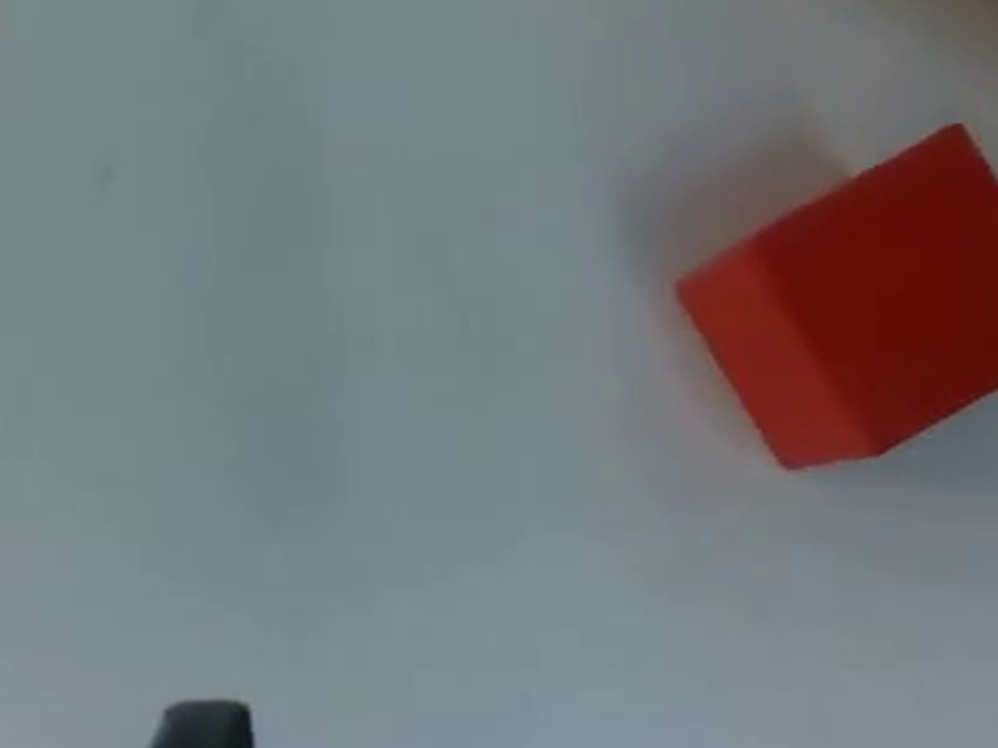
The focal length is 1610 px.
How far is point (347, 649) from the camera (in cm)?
33.8
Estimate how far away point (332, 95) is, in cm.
35.7
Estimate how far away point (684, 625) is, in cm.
34.3
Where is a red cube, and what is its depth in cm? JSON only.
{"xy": [881, 297], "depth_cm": 30.6}
